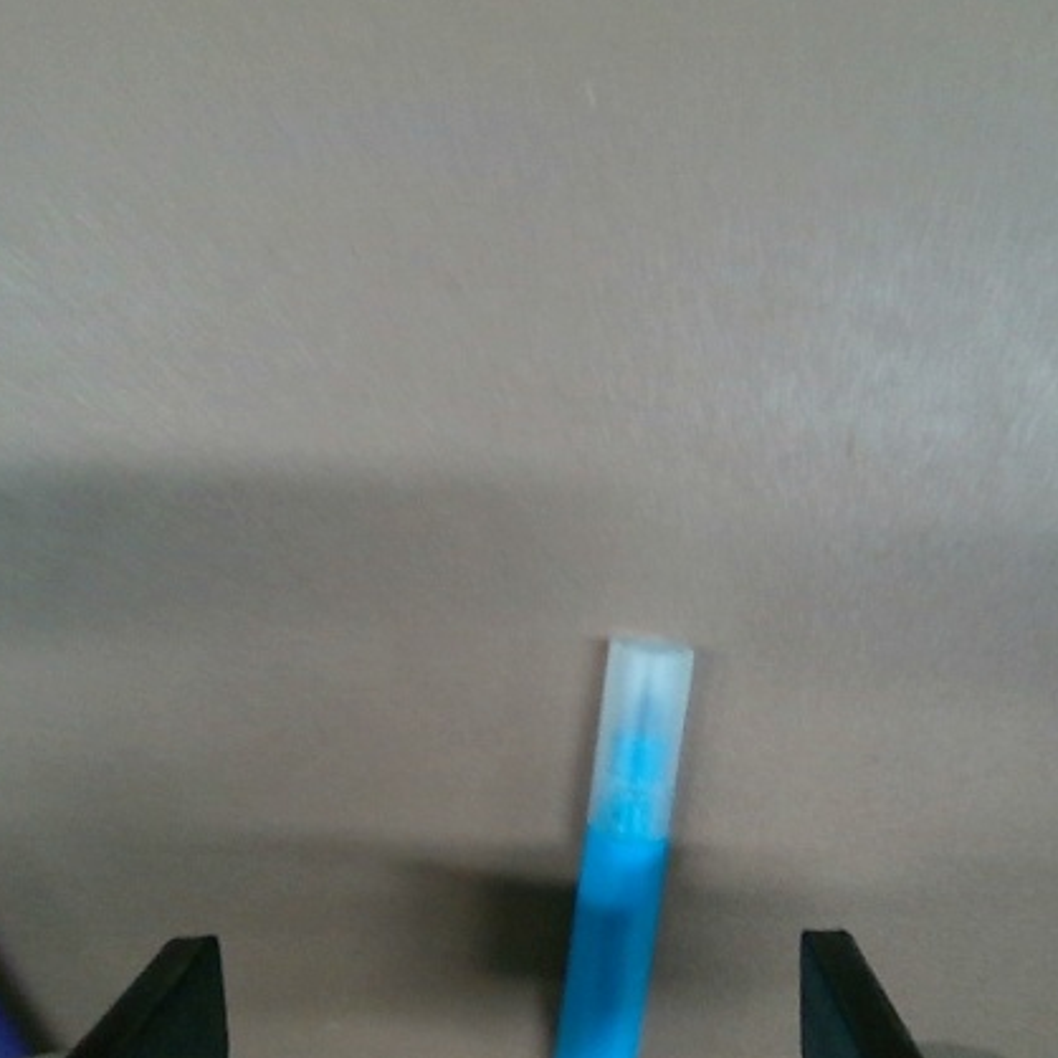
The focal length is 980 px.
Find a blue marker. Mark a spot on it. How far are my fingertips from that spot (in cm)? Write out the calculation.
Where the fingertips would meet: at (513, 950), depth ≈ 16.4 cm
Blue marker: at (618, 960), depth ≈ 18.0 cm
Forward = object depth - fingertip depth = 18.0 - 16.4 = 1.6 cm
Right of the fingertips ≈ 1.8 cm
Down from the fingertips ≈ 0.8 cm
Straight-line distance = √(forward² + right² + down²) = √(1.6² + 1.8² + 0.8²) = 2.5 cm
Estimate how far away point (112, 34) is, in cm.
16.8
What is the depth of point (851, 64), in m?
0.17
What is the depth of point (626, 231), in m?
0.17
